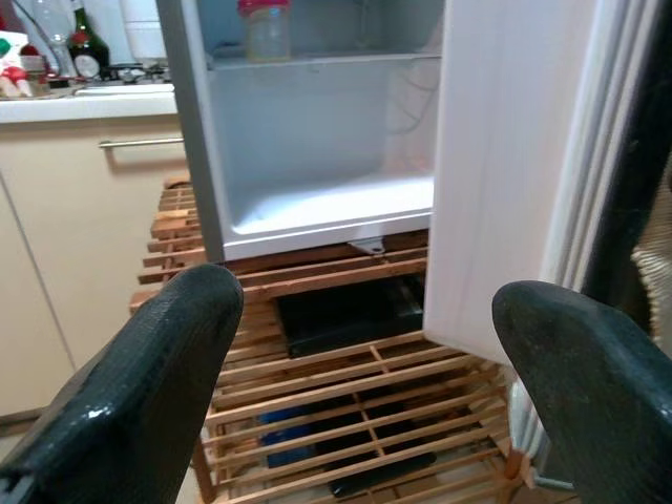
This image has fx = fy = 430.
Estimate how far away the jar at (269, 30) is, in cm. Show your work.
Real span ≈ 5.0 cm
Endpoints: (246, 31), (288, 30)
Span in the image = √((288 − 246)² + (31 − 30)²) = 42 px
Distance from the camera = focal length × real span ÷ span in the image = 430 × 5.0 ÷ 42 = 51.2 cm
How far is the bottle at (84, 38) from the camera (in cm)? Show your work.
Real span ≈ 7.1 cm
Endpoints: (69, 46), (95, 33)
Span in the image = √((95 − 69)² + (46 − 33)²) = 29 px
Distance from the camera = focal length × real span ÷ span in the image = 430 × 7.1 ÷ 29 = 105.3 cm
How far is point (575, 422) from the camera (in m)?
0.074
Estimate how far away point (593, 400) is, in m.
0.069
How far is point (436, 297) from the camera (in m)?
0.282
